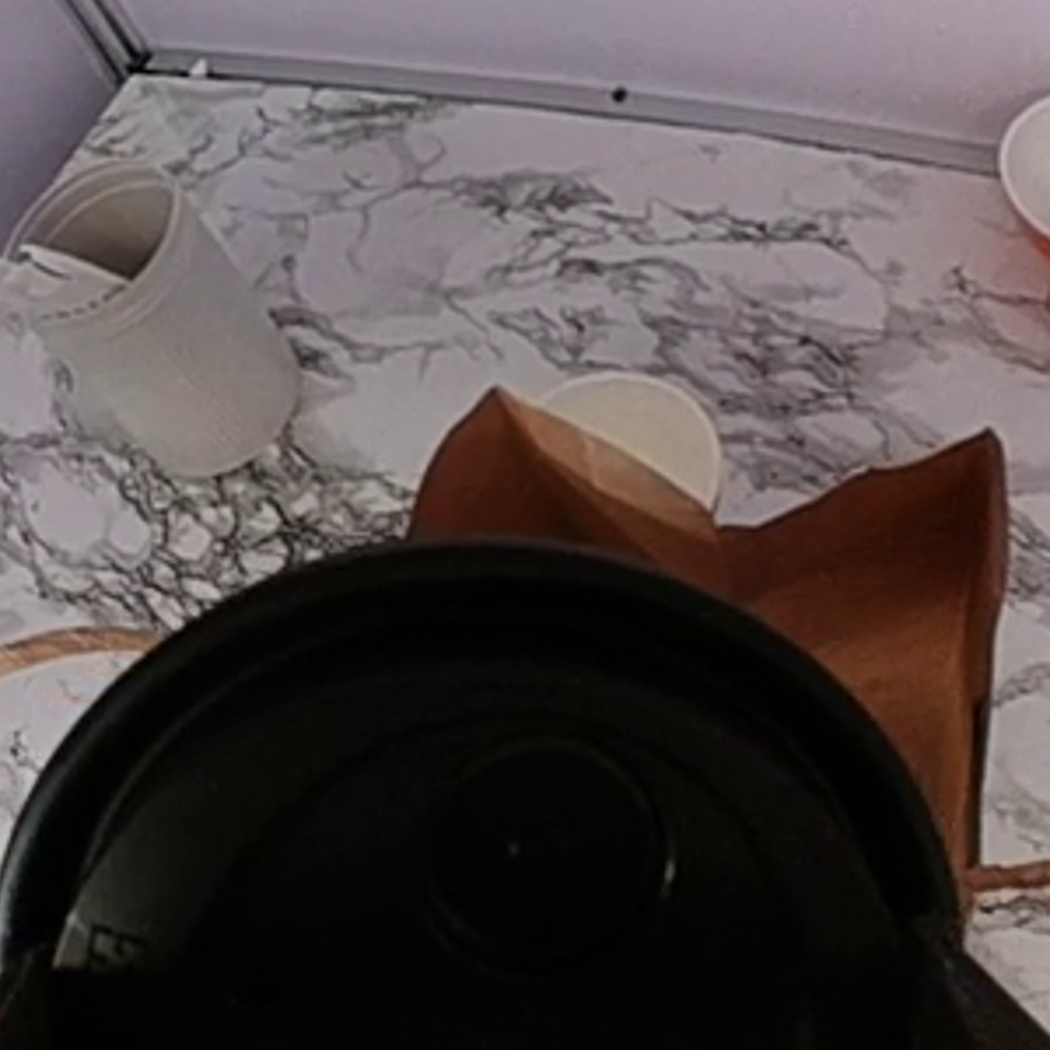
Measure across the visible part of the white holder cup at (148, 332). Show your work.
True span ≈ 18.1 cm
Edge pixels: (54, 190), (236, 464)
Span in the image = √((236 − 54)² + (464 − 190)²) = 329 px
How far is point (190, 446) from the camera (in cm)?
64.7
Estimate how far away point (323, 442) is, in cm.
66.2
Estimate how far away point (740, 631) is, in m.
0.09
